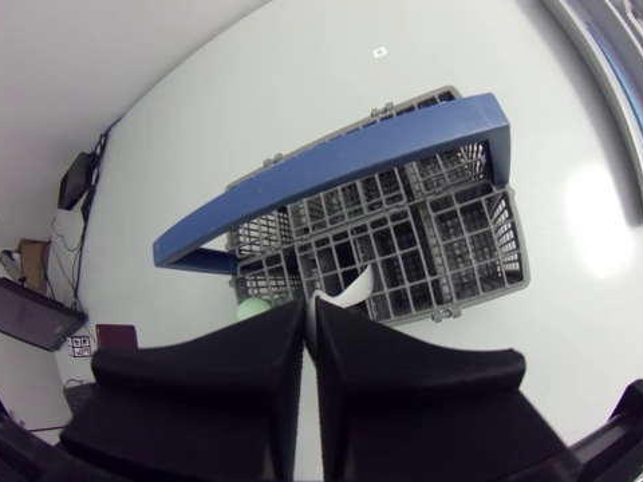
- what depth is the point at (555, 109) at
Measure in mm.
- 240mm
- Camera-to-point at (437, 151) range (mm)?
- 105mm
- The point at (437, 151) from the point at (127, 232), distance (mm)?
- 663mm
- Measure the straight-line distance from the point at (233, 172) to the point at (555, 109). Measure in mm.
- 439mm
- what is distance of the point at (62, 190) to the camera
Measure in mm.
- 767mm
- Is the point at (332, 285) farther from the camera than the point at (233, 172), or is it the other way around?
- The point at (233, 172)
- The point at (290, 110) nearer to the lens than the point at (127, 232)?
- Yes
